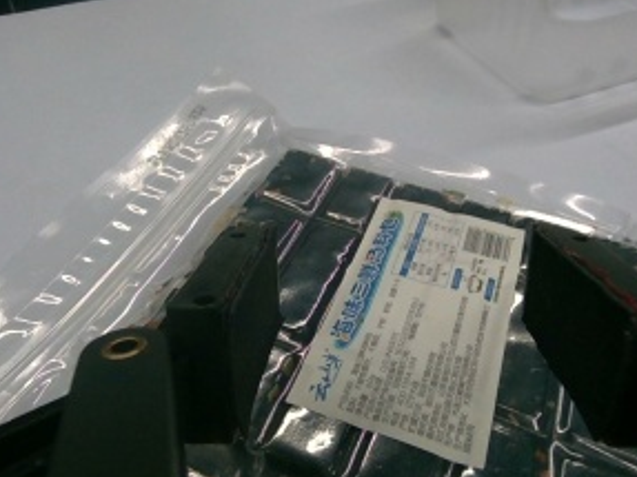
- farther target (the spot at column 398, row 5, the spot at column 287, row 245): The spot at column 398, row 5
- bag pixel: column 320, row 203
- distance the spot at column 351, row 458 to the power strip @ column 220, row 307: No power strip in this image
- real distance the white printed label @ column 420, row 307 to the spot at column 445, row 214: 5 cm
